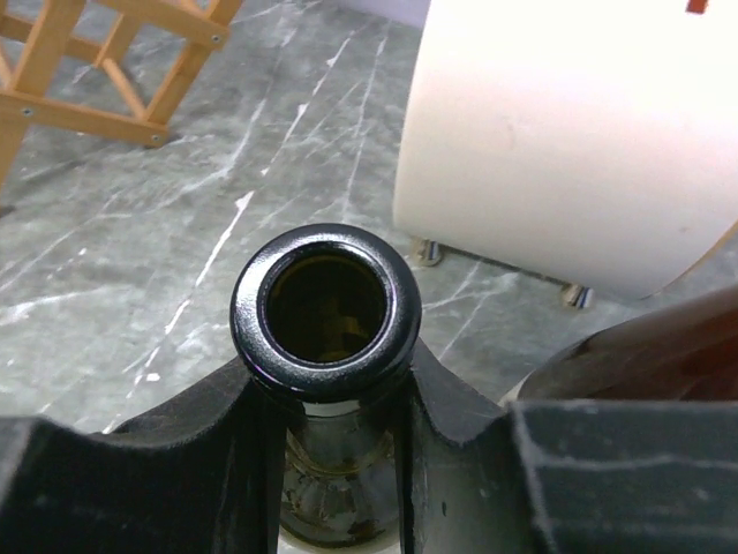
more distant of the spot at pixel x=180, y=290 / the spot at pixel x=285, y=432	the spot at pixel x=180, y=290
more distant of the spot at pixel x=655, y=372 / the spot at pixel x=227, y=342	the spot at pixel x=227, y=342
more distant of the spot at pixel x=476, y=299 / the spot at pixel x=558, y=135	the spot at pixel x=476, y=299
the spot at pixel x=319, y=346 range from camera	12.8 centimeters
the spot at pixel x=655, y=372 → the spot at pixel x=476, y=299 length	23.7 centimeters
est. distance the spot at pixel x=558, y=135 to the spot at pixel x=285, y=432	18.7 centimeters
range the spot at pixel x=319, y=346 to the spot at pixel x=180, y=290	29.9 centimeters
